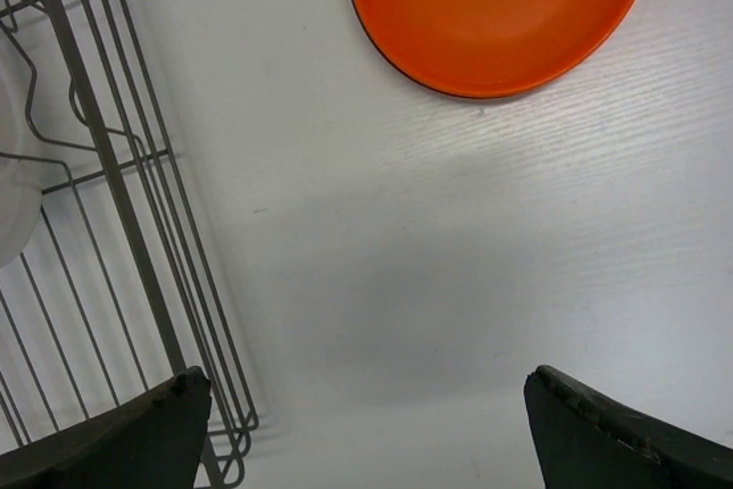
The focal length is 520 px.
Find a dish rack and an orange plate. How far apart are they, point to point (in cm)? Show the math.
Dish rack: pixel (108, 305), depth ≈ 37.4 cm
Orange plate: pixel (467, 33), depth ≈ 27.5 cm
Difference in the image plane ≈ 28.2 cm
Depth difference = 37.4 - 27.5 = 9.9 cm
Total distance = sqrt(difference in the image plane^2 + depth difference^2) = sqrt(28.2^2 + 9.9^2) = 29.9 cm
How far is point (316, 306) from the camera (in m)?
0.344
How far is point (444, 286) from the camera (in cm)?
32.3
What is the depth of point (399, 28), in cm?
27.7
